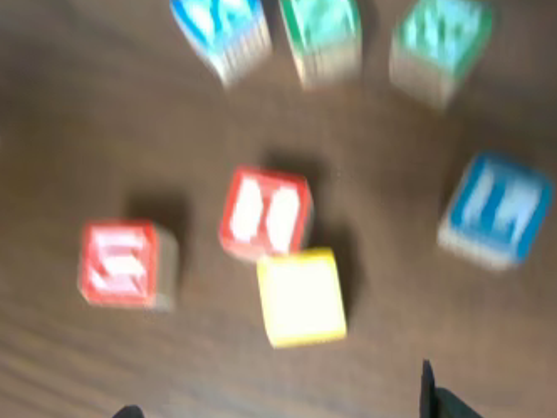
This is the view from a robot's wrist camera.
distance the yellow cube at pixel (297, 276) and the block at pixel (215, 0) It comes to 123 mm.
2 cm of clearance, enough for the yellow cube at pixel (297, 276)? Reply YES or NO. NO
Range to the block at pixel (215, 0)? Roughly 232 mm.
